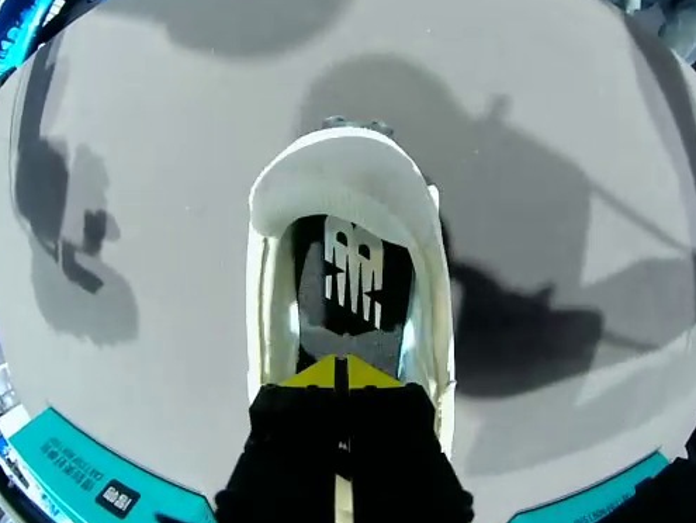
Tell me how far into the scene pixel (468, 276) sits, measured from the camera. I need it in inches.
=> About 7.2 inches.
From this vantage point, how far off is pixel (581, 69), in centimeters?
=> About 14.4 centimeters.
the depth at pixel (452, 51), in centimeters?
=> About 15.5 centimeters.
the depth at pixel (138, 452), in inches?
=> About 10.1 inches.
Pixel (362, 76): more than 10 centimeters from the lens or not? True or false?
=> True.
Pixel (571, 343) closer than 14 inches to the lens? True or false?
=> True.
